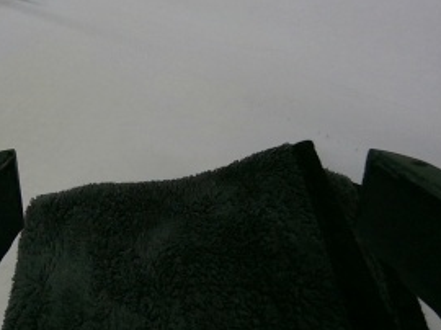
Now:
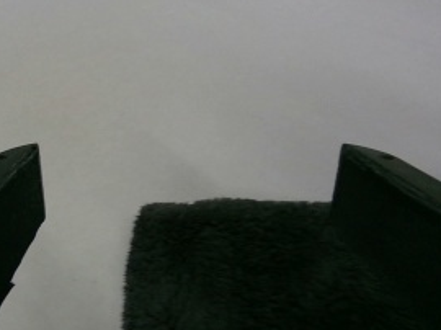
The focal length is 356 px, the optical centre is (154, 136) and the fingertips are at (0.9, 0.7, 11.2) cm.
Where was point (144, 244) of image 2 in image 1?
[30, 226]
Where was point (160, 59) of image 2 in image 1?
[76, 88]
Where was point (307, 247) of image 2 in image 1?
[151, 213]
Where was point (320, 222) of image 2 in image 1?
[163, 194]
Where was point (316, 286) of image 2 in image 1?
[155, 242]
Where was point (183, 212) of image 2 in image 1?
[58, 197]
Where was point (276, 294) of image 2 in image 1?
[123, 250]
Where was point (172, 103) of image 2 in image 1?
[81, 121]
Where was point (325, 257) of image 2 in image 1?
[166, 219]
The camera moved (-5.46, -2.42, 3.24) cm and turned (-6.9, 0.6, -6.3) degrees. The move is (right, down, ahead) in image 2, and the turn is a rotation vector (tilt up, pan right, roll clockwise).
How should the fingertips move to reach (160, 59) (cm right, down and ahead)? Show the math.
Match in image 1: (76, 88)
Lens distortion: small
With the camera's turn undone = (76, 88) rotated by (6.9, -0.6, 6.3) degrees = (78, 35)
Disparity in x = 78 - 160 = -82 px
Pixels from centre = 78 - 154 = -76 px
Depth = (focal length · move right - pixels from centre · move ahead) / disparity = (356 · (-5.46) - (-76) · 3.24) / (-82) = (-1943.76 - (-246.24)) / (-82) = -1697.52 / (-82) = 20.7 cm
Right of the camera = (x - centre x) · depth / focal length = (160 - 154) · 20.7 / 356 = 0.3 cm
Down from the camera = (y - centre y) · depth / focal length = (59 - 136) · 20.7 / 356 = -4.5 cm
From the fingertips = (right, down, depth) - fingertips = (0.3, -4.5, 20.7) - (0.9, 0.7, 11.2) = (-0.6, -5.2, 9.5) cm
If I closed now, would that point be between the fingertips? no
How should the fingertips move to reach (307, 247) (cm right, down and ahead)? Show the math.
Match in image 1: (151, 213)
Lens distortion: small
With the camera's turn undone = (151, 213) rotated by (6.9, -0.6, 6.3) degrees = (141, 168)
Disparity in x = 141 - 307 = -166 px
Pixels from centre = 141 - 154 = -13 px
Depth = (focal length · move right - pixels from centre · move ahead) / disparity = (356 · (-5.46) - (-13) · 3.24) / (-166) = (-1943.76 - (-42.12)) / (-166) = -1901.64 / (-166) = 11.5 cm
Right of the camera = (x - centre x) · depth / focal length = (307 - 154) · 11.5 / 356 = 4.9 cm
Down from the camera = (y - centre y) · depth / focal length = (247 - 136) · 11.5 / 356 = 3.6 cm
From the fingertips = (right, down, depth) - fingertips = (4.9, 3.6, 11.5) - (0.9, 0.7, 11.2) = (4.0, 2.9, 0.3) cm
If I closed now, would that point be between the fingertips? no
